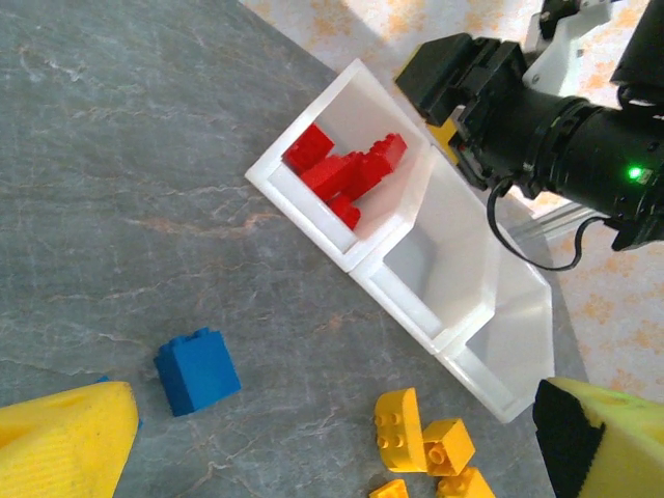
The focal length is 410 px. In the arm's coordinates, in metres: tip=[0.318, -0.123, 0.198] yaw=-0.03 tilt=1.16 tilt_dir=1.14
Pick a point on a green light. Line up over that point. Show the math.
Green light: at (635, 171)
Going straight down, the gripper lands at: (99, 455)
Gap right in the image ≈ 0.156 m
Gap up in the image ≈ 0.123 m
Image right, in the arm's axes = (cos(yaw), sin(yaw)) = (cos(-0.03), sin(-0.03)) = (1.000, -0.030)
Image up, in the arm's axes = (-sin(yaw), cos(yaw)) = (0.030, 1.000)
Move = gap right × image right + gap up × image up = 0.156 × (1.000, -0.030) + 0.123 × (0.030, 1.000) = (0.160, 0.118) m
New position = tip + move = (0.318, -0.123) + (0.160, 0.118) = (0.478, -0.005) m
Length of the move = √(0.160² + 0.118²) = 0.199 m
Lined up before moving (within 0.02 m)? 0.199 ≥ 0.02, so no
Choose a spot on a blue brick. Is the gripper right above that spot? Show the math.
Blue brick: at (194, 363)
Going straight down, the gripper lands at: (99, 455)
Gap right in the image ≈ 0.030 m
Gap up in the image ≈ 0.047 m
Image right, in the arm's axes = (cos(yaw), sin(yaw)) = (cos(-0.03), sin(-0.03)) = (1.000, -0.030)
Image up, in the arm's axes = (-sin(yaw), cos(yaw)) = (0.030, 1.000)
Move = gap right × image right + gap up × image up = 0.030 × (1.000, -0.030) + 0.047 × (0.030, 1.000) = (0.031, 0.046) m
New position = tip + move = (0.318, -0.123) + (0.031, 0.046) = (0.349, -0.077) m
Length of the move = √(0.031² + 0.046²) = 0.055 m
Lined up (within 0.02 m)? 0.055 ≥ 0.02, so no
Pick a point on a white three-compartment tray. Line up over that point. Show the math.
White three-compartment tray: at (422, 251)
Going straight down, the gripper lands at: (99, 455)
Gap right in the image ≈ 0.295 m
Gap up in the image ≈ 0.236 m
Image right, in the arm's axes = (cos(yaw), sin(yaw)) = (cos(-0.03), sin(-0.03)) = (1.000, -0.030)
Image up, in the arm's axes = (-sin(yaw), cos(yaw)) = (0.030, 1.000)
Move = gap right × image right + gap up × image up = 0.295 × (1.000, -0.030) + 0.236 × (0.030, 1.000) = (0.302, 0.227) m
New position = tip + move = (0.318, -0.123) + (0.302, 0.227) = (0.620, 0.104) m
Length of the move = √(0.302² + 0.227²) = 0.378 m
Lined up before moving (within 0.02 m)? 0.378 ≥ 0.02, so no
